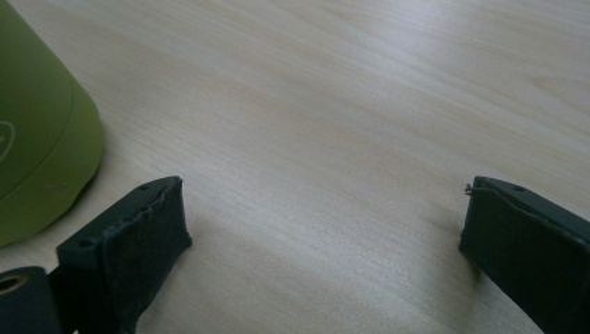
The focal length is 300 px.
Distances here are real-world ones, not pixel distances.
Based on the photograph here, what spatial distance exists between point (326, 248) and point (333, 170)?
0.028 metres

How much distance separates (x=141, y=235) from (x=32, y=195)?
4.5cm

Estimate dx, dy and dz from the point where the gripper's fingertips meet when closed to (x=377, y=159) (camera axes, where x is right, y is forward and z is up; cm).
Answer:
(2.2, 0.1, 0.9)

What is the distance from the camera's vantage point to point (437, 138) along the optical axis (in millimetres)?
117

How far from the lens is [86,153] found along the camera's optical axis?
0.098 meters

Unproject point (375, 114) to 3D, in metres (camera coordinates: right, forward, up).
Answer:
(0.033, 0.122, 0.021)

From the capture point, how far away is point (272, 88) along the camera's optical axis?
0.129 m

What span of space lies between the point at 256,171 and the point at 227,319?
4.9 centimetres

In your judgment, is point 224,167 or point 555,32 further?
point 555,32

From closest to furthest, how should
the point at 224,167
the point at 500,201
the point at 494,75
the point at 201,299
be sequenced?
1. the point at 500,201
2. the point at 201,299
3. the point at 224,167
4. the point at 494,75

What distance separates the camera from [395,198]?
10.6cm

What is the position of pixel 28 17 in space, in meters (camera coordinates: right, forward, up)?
(-0.133, 0.151, 0.075)

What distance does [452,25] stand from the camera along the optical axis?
147mm

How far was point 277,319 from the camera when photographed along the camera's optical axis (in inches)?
3.48

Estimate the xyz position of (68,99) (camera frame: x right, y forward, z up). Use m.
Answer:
(-0.068, 0.091, 0.020)

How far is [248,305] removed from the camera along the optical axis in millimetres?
90

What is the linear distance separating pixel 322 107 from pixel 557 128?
9.4 centimetres

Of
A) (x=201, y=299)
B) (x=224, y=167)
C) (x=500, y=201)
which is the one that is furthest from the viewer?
(x=224, y=167)

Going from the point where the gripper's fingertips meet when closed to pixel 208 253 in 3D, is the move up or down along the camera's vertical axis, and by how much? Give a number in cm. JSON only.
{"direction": "down", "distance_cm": 2.1}

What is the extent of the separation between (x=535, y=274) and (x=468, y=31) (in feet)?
0.413

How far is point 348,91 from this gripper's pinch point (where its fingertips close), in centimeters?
4.4

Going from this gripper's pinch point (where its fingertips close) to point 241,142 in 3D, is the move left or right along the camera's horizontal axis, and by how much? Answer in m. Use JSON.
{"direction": "left", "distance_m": 0.029}

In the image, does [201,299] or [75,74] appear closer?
[201,299]

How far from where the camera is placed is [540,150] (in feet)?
0.377

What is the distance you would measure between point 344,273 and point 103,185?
0.089 meters

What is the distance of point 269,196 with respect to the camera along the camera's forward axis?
106mm

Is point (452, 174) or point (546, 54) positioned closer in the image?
point (452, 174)
